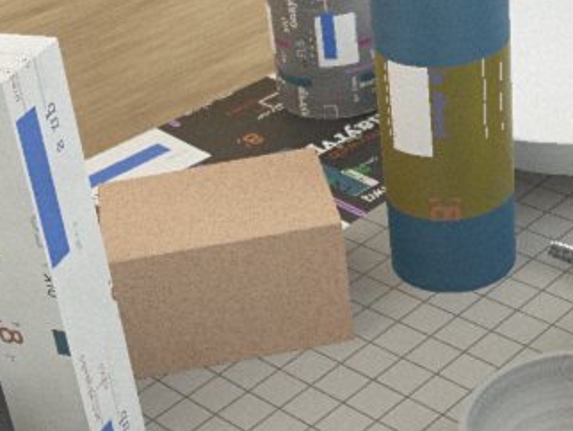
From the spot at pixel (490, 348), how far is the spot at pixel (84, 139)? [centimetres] ~41.3 cm.
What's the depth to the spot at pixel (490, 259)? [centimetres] ~60.1 cm.
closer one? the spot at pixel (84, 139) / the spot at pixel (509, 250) The spot at pixel (509, 250).
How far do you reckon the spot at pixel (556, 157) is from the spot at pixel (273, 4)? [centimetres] ~20.2 cm.
